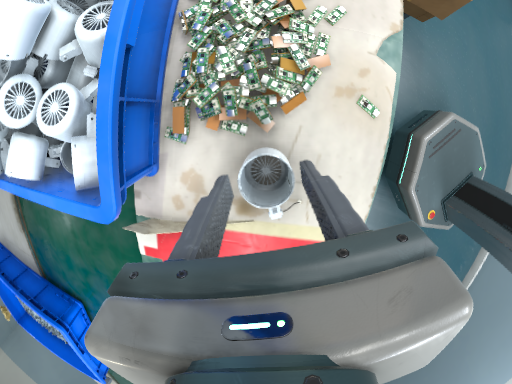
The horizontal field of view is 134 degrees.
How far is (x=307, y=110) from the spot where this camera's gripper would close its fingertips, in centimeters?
9.2

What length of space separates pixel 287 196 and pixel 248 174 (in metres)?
0.06

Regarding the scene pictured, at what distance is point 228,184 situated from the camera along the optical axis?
198mm

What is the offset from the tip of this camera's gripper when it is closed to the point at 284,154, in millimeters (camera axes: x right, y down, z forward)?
(23, -30, 34)

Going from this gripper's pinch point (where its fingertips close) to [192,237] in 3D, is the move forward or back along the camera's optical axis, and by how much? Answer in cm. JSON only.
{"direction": "back", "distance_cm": 9.1}

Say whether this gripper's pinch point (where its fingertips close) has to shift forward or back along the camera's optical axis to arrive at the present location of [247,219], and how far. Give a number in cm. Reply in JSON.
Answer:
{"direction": "forward", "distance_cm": 6.4}

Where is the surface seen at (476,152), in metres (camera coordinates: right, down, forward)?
(1.066, -0.191, 0.660)

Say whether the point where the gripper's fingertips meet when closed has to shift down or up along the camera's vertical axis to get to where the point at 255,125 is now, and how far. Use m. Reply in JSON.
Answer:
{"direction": "up", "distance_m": 0.061}

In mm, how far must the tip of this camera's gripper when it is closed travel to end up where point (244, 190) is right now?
26

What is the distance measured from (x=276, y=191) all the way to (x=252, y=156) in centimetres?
6.0

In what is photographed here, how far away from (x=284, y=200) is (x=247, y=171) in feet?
0.20

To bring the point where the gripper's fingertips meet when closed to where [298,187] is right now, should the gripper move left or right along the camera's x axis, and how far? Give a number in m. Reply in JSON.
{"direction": "right", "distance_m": 0.041}

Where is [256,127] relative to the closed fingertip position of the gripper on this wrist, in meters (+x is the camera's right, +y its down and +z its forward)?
(-0.009, -0.059, 0.026)

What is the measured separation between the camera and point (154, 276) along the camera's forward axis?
0.08m

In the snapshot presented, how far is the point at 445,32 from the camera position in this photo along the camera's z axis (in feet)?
2.20

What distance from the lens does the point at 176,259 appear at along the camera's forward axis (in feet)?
0.32

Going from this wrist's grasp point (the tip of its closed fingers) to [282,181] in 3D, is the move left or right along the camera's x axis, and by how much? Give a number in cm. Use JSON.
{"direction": "right", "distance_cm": 2.1}

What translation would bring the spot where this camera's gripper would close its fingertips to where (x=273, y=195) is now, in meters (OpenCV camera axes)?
(0.010, 0.016, 0.030)

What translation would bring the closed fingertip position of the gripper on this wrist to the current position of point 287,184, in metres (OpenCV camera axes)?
(0.024, 0.004, 0.023)

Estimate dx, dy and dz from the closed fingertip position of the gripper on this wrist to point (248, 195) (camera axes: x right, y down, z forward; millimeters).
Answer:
(-17, 16, 13)
